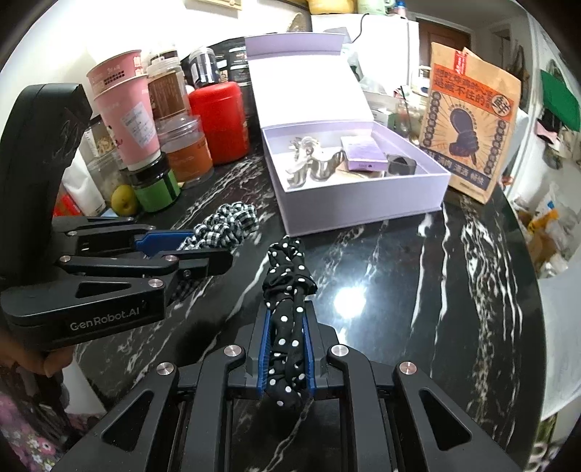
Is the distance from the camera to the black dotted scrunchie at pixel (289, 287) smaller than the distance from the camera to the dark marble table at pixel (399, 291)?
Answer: yep
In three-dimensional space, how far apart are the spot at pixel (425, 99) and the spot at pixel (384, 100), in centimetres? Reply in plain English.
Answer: A string stretched from the spot at pixel (425, 99) to the spot at pixel (384, 100) would measure 11.9 cm.
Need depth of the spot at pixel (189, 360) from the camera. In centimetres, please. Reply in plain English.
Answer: The depth of the spot at pixel (189, 360) is 16.0 cm.
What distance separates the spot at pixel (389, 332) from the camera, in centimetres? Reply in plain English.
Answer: The camera sees the spot at pixel (389, 332) at a depth of 16.3 cm.
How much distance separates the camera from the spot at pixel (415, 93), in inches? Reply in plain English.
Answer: The spot at pixel (415, 93) lies at roughly 15.0 in from the camera.
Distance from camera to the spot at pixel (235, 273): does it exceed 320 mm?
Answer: nope
